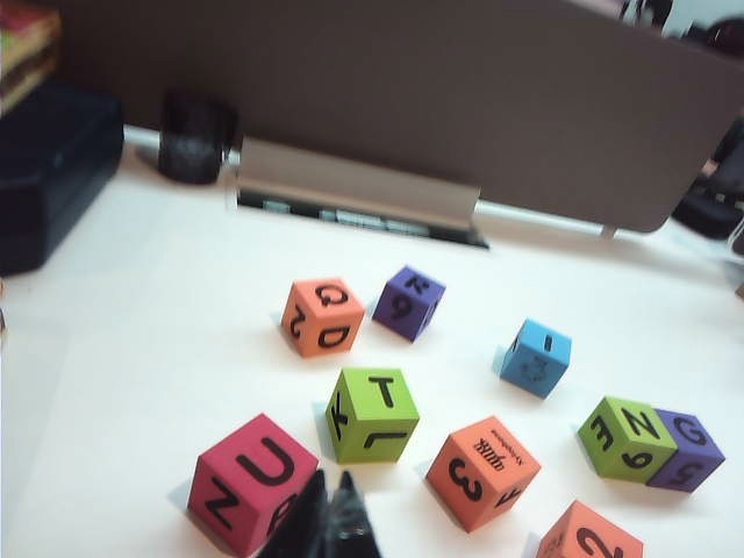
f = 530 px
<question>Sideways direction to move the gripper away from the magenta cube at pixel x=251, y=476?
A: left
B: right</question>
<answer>B</answer>
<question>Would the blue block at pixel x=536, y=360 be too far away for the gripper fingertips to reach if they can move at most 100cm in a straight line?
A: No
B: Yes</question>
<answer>A</answer>
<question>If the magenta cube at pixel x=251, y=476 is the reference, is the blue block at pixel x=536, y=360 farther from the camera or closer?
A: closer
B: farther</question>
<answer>B</answer>
